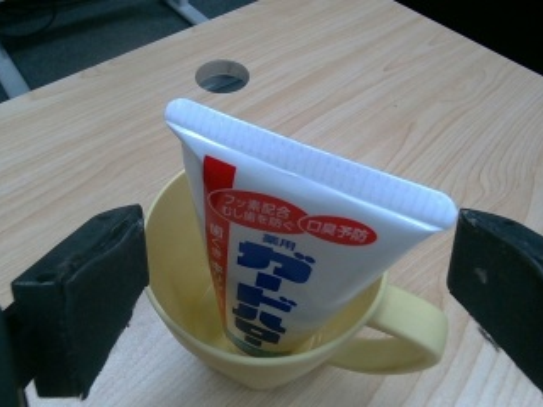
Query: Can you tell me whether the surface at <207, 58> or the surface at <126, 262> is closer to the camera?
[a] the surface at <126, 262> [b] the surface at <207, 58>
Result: [a]
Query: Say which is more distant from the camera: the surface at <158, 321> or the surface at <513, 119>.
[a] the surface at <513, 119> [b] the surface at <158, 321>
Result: [a]
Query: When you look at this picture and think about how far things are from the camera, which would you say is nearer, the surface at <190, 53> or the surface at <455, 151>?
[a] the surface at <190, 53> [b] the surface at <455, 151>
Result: [b]
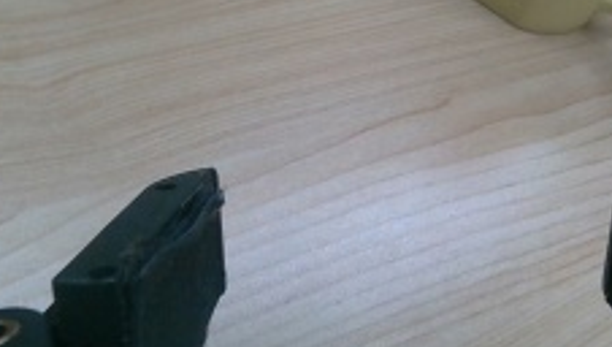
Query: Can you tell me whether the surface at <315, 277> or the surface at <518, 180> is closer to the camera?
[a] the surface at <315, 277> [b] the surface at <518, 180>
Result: [a]
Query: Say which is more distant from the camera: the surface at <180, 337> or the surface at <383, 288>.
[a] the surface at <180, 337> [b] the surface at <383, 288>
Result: [b]
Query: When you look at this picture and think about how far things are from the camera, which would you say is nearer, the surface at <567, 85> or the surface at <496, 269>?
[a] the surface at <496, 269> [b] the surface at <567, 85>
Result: [a]
